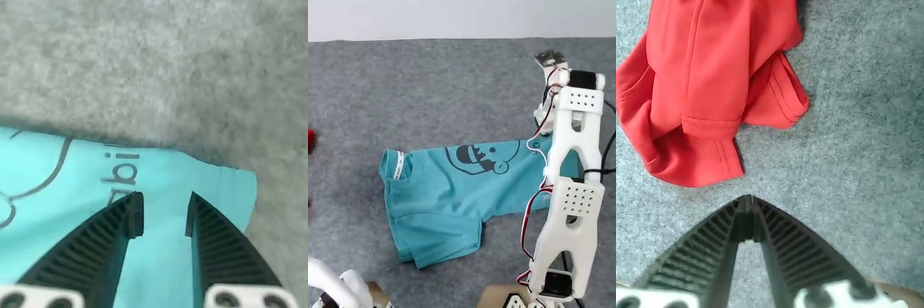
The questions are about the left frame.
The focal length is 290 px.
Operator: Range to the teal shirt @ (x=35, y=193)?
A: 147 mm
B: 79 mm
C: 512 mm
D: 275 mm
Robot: A
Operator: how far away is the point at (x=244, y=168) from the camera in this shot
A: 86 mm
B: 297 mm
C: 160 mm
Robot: C
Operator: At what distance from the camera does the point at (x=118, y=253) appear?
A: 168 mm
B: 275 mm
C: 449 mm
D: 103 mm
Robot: D
